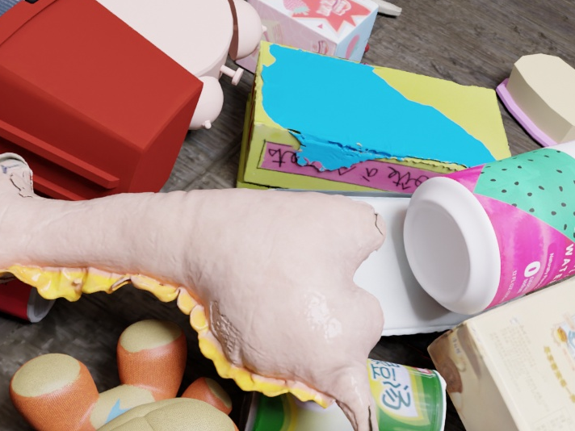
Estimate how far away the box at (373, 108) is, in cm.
63.9
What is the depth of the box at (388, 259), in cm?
53.2
